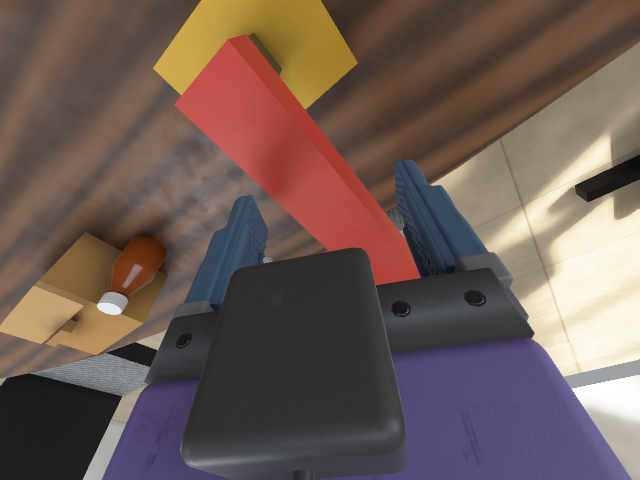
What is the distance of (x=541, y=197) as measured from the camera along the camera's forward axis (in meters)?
1.255

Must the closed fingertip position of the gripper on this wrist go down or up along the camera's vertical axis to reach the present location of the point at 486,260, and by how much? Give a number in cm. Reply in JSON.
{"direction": "down", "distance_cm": 3.0}

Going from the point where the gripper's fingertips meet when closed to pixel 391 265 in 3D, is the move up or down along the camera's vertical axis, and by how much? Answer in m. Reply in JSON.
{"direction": "down", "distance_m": 0.045}

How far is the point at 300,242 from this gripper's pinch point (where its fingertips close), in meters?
0.258

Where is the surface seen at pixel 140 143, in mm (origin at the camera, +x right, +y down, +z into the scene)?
(-205, -110, 303)

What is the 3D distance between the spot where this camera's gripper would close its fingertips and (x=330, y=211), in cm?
2.7

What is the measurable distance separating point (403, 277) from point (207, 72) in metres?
0.196

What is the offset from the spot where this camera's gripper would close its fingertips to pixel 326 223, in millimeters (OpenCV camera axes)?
(1, 12, 33)

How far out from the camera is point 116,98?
0.889ft

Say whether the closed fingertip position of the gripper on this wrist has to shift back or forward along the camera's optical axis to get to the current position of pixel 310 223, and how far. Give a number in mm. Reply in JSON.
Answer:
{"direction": "forward", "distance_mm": 33}

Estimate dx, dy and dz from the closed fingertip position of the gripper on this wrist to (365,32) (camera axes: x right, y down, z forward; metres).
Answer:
(0.038, -0.163, 0.083)

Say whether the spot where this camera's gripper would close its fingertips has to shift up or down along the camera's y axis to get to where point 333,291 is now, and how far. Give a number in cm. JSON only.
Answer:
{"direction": "down", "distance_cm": 3.4}

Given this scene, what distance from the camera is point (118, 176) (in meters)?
0.330

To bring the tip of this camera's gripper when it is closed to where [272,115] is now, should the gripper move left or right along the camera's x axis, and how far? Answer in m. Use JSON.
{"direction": "left", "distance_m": 0.029}

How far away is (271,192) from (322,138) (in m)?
0.050

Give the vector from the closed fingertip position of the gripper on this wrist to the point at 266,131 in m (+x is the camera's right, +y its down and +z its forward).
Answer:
(-0.033, -0.037, -0.008)

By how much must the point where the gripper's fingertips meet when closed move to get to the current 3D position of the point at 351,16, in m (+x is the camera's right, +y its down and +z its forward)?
(0.024, -0.171, 0.075)

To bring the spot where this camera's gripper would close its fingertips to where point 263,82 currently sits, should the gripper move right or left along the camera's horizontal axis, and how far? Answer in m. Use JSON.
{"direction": "left", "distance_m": 0.032}

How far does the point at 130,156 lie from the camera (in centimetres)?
31.3

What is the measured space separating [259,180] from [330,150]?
2.05 inches
